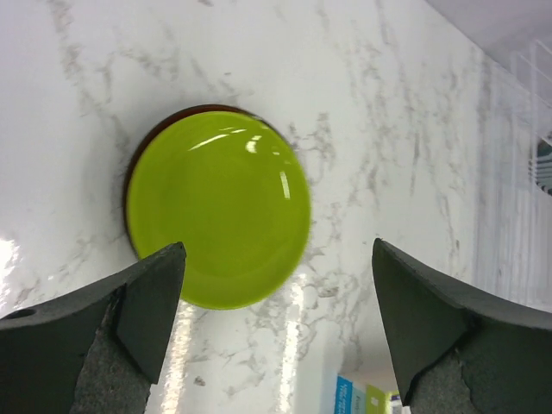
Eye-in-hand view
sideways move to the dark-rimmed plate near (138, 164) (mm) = 93 left
